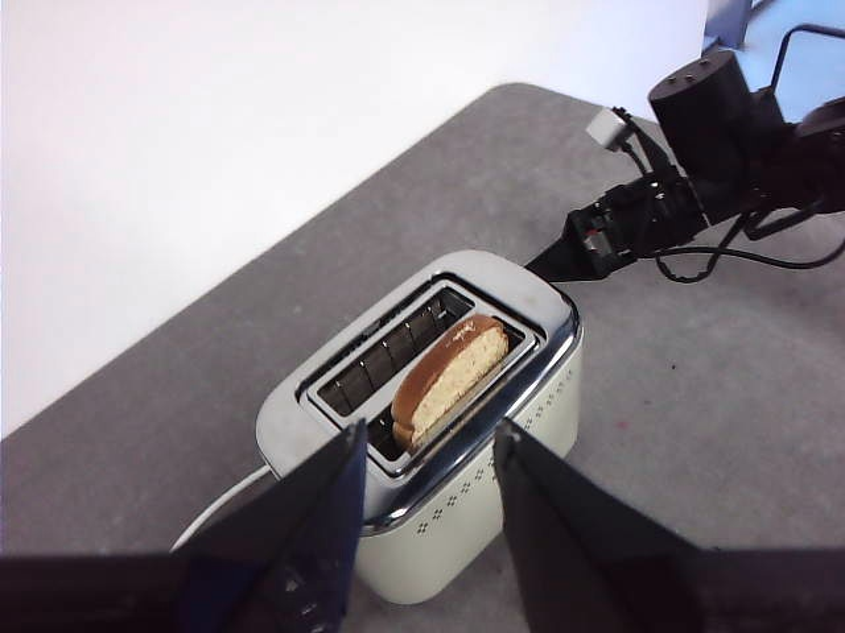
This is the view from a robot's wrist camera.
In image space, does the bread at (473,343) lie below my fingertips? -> no
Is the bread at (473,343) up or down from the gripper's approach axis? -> down
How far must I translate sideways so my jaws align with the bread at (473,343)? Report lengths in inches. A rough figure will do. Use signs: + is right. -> 1
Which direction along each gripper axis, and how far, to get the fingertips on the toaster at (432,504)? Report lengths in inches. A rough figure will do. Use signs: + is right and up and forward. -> (0, -7, 9)
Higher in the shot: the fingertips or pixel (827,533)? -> the fingertips
